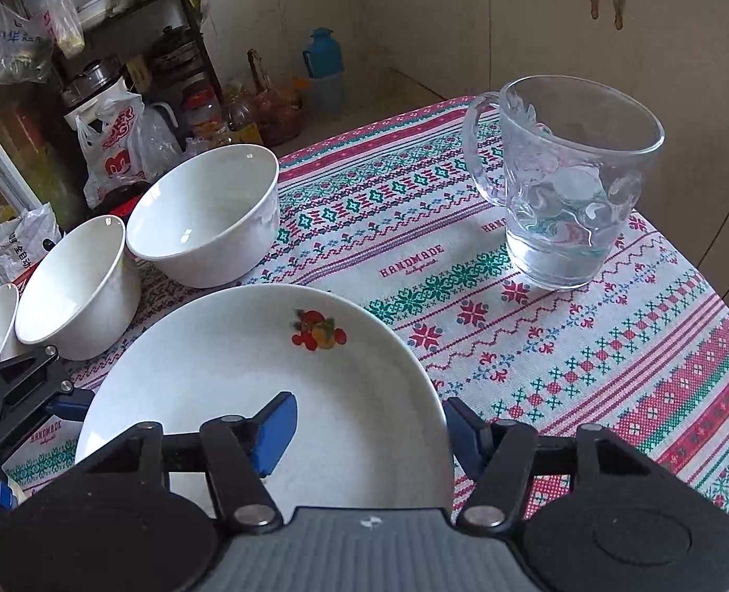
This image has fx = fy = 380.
[INFO] far object the spot at x=532, y=6 vs the spot at x=177, y=557: the spot at x=532, y=6
[INFO] Euclidean the spot at x=698, y=294–the spot at x=362, y=452: 0.222m
[INFO] the spot at x=119, y=133 z-depth: 0.963m
[INFO] distance from camera to the spot at x=698, y=294: 0.177m
[INFO] measured distance the spot at x=610, y=59 to the spot at x=532, y=6: 0.241m
[INFO] range to the spot at x=341, y=80: 1.362m
